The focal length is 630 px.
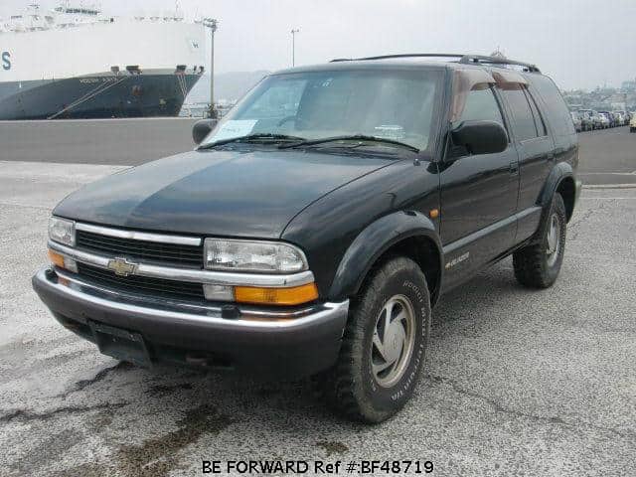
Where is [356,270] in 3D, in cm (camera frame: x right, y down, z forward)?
(16, 14, 269)

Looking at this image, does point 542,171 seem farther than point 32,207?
No

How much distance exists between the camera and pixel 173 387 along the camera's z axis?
11.5 ft

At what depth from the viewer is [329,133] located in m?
3.66

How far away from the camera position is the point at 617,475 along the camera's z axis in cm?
261

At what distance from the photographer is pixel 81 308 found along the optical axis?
9.45ft

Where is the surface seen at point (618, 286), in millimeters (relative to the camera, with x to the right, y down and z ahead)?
(2592, 416, 5395)

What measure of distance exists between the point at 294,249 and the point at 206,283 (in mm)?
394

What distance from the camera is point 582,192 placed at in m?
10.8

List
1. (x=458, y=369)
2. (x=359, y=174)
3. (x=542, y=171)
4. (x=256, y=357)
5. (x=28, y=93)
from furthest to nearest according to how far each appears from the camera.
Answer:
(x=28, y=93)
(x=542, y=171)
(x=458, y=369)
(x=359, y=174)
(x=256, y=357)

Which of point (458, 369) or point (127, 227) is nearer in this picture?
point (127, 227)

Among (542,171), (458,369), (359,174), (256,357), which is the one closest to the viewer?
(256,357)

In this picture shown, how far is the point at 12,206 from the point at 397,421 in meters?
8.12

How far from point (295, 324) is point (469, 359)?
5.74 ft

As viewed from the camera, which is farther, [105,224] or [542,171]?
[542,171]

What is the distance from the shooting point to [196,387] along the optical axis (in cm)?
349

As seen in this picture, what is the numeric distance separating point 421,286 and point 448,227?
0.55 meters

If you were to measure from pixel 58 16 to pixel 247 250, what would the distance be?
228 ft

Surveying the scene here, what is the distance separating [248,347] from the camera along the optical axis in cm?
251

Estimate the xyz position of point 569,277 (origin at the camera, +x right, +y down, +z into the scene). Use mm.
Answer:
(2303, 359, 5719)

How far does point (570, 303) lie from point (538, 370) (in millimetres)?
1480

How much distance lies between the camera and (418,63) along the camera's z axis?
12.8 ft
